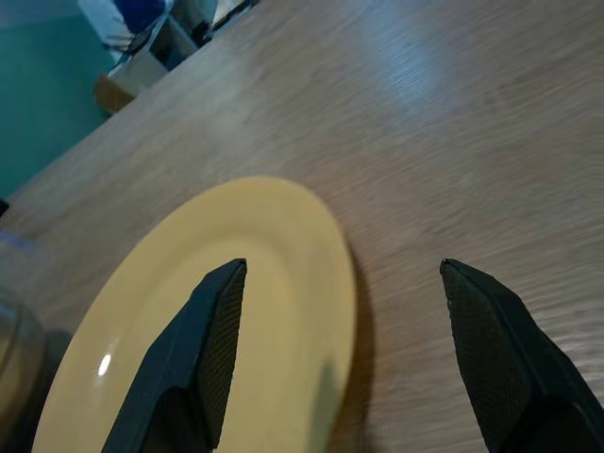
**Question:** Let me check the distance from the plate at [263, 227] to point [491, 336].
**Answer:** roughly 0.152 m

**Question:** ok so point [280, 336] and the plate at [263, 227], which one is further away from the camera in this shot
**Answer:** the plate at [263, 227]

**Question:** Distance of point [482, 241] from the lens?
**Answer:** roughly 0.153 m

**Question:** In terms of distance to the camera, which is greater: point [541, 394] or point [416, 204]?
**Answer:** point [416, 204]

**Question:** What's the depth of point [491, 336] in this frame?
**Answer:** roughly 0.079 m

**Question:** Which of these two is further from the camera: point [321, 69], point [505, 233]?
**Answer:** point [321, 69]

